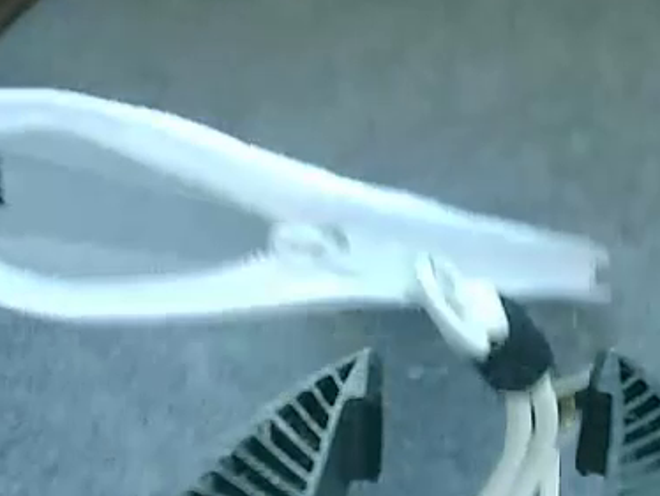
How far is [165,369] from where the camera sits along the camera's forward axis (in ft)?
1.233

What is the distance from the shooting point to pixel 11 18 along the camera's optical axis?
694mm

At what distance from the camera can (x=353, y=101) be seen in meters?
0.433

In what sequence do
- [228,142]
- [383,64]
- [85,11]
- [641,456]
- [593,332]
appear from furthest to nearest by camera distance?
[85,11] > [383,64] > [593,332] > [228,142] > [641,456]

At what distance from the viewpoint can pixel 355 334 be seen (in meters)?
0.344

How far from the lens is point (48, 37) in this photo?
2.015ft

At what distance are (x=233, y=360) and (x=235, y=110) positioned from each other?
169 mm

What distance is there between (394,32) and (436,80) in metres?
0.055

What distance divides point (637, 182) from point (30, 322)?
12.11 inches

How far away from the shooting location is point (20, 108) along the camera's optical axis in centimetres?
18.6

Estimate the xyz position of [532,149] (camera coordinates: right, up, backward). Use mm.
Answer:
(94, 46, -364)

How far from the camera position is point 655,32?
1.234 ft

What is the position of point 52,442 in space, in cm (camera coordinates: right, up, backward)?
(-12.2, -8.6, -37.9)

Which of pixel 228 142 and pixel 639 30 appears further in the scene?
pixel 639 30

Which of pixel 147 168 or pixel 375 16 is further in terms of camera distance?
pixel 375 16

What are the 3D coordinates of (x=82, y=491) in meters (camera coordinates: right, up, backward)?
(-0.103, -0.102, -0.356)

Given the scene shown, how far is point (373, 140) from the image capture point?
1.343 feet

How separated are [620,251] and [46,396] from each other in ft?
0.888

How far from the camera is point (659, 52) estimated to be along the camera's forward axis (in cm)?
36.8

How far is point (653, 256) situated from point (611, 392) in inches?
8.47

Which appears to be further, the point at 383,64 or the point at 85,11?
the point at 85,11

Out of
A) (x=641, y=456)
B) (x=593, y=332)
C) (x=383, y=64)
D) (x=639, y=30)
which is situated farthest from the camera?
(x=383, y=64)

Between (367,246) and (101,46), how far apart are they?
456 millimetres
